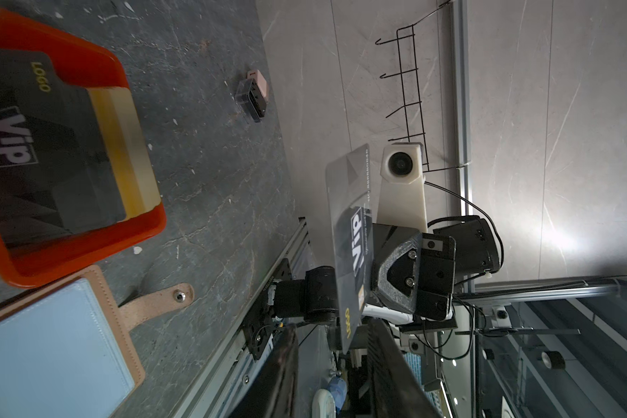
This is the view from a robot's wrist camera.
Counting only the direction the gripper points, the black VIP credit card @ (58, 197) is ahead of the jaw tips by 2.8 inches.
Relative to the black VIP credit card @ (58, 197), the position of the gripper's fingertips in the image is lower.
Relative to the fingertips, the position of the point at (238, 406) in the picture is lower.
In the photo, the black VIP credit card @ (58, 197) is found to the left of the gripper.
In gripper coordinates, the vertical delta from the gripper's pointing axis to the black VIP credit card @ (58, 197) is 1.0 inches up.
